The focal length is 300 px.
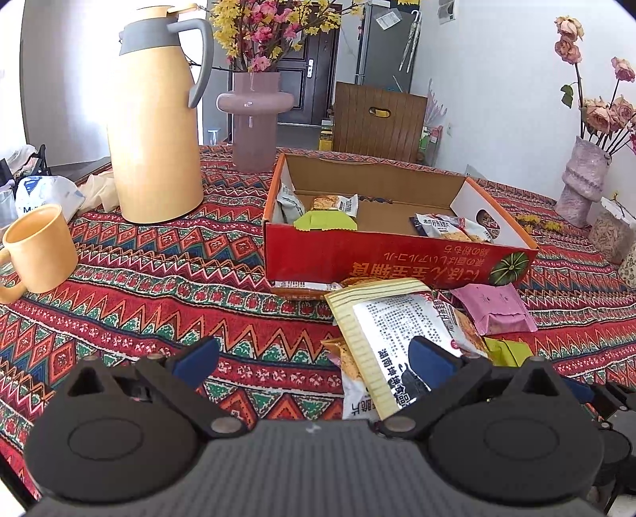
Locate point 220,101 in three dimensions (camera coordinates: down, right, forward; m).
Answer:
(-0.296, -0.169, 0.461)

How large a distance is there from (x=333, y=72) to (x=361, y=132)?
3.623 m

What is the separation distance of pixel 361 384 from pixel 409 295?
7.6 cm

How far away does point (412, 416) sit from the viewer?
0.062 m

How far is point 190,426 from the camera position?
55 mm

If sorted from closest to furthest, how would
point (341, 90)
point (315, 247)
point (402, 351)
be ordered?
point (402, 351) < point (315, 247) < point (341, 90)

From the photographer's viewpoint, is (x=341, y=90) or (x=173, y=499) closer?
(x=173, y=499)

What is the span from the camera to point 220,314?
0.261m

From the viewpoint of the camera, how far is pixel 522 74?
0.879 meters

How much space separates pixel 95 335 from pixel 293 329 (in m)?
0.192

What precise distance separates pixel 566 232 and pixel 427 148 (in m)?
1.573

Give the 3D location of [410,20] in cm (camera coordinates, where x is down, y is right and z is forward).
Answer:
(-241.7, 95.8, 207.7)

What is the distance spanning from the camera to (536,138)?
34.41 inches

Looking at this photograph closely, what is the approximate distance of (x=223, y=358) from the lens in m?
0.224

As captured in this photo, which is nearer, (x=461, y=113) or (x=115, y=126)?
(x=115, y=126)

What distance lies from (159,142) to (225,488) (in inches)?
15.20

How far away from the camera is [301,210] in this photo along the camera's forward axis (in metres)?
0.344

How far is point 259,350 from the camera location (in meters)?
0.237

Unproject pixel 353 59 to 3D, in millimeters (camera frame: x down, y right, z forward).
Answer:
(-2975, 572, 3516)

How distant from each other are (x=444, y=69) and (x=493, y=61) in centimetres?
74.8

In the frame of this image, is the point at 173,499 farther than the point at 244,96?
No

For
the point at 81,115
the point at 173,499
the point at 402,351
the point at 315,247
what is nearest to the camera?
the point at 173,499

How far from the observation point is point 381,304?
20.6 cm
